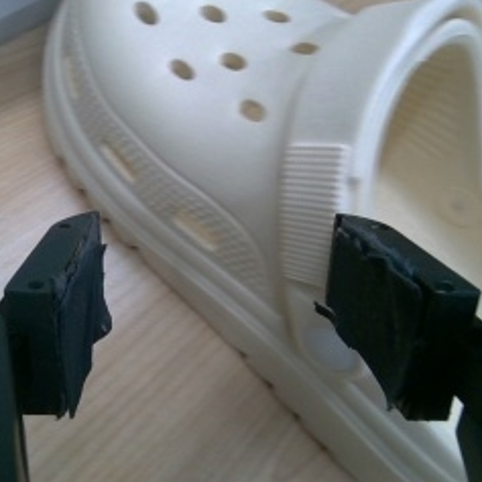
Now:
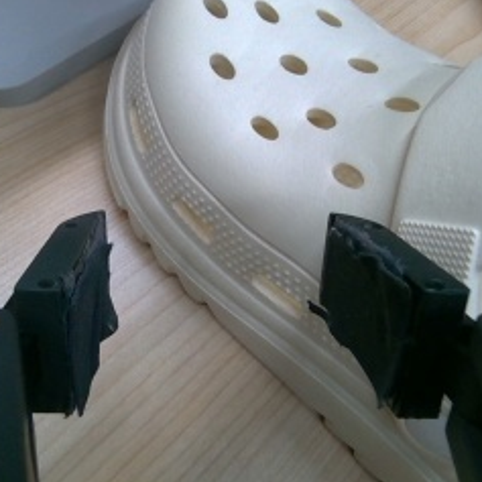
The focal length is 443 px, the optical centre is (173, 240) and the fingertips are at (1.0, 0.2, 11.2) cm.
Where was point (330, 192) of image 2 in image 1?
[237, 126]
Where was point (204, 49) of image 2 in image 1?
out of view
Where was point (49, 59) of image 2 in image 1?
out of view
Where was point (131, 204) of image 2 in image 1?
[66, 151]
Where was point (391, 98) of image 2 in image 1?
[296, 44]
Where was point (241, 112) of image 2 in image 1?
[160, 55]
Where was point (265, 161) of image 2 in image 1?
[180, 100]
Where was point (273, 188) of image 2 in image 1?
[187, 124]
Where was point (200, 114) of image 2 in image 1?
[123, 57]
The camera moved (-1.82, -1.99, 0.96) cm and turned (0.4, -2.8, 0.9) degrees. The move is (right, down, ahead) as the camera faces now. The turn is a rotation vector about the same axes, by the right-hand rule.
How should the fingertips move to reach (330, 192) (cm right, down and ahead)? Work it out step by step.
Same point in image 1: (237, 126)
Lens distortion: small
Without the rotation = (237, 126) rotated by (-0.4, 2.8, -0.9) degrees = (257, 127)
Parallax in x = 257 − 330 = -73 px
Pixels from centre = 257 − 173 = 84 px
Depth = (focal length × move right − pixels from centre × move ahead) / parallax = (443 × (-1.82) − 84 × 0.96) / (-73) = (-806.26 − 80.64) / (-73) = -886.9 / (-73) = 12.1 cm
Right of the camera = (x − centre x) × depth / focal length = (330 − 173) × 12.1 / 443 = 4.3 cm
Down from the camera = (y − centre y) × depth / focal length = (192 − 240) × 12.1 / 443 = -1.3 cm
Offset = (right, down, depth) − fingertips = (4.3, -1.3, 12.1) − (1.0, 0.2, 11.2) = (3.3, -1.5, 0.9) cm
Between the fingers? maybe
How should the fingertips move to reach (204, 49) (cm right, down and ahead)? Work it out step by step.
Same point in image 1: out of view, so can't triangulate
Depth by eye ≈ 13.6 cm
Right of the camera = (x − centre x) × depth / focal length = (204 − 173) × 13.6 / 443 = 1.0 cm
Down from the camera = (y − centre y) × depth / focal length = (49 − 240) × 13.6 / 443 = -5.9 cm
Offset = (right, down, depth) − fingertips = (1.0, -5.9, 13.6) − (1.0, 0.2, 11.2) = (0.0, -6.1, 2.4) cm
Between the fingers? no
